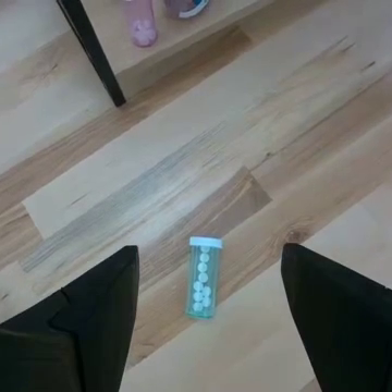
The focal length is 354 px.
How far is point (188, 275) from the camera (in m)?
0.30
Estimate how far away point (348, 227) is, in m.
0.30
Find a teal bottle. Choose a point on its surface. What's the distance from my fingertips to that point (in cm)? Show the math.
Where the fingertips would meet: pixel (210, 261), depth ~ 11.0 cm
Teal bottle: pixel (200, 277), depth ~ 28.4 cm
Ahead = object depth - fingertip depth = 28.4 - 11.0 = 17.4 cm
Right of the fingertips ~ 0.9 cm
Down from the fingertips ~ 4.3 cm
Total distance = sqrt(ahead**2 + right**2 + down**2) = sqrt(17.4**2 + 0.9**2 + 4.3**2) = 17.9 cm
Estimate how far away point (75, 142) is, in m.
0.34
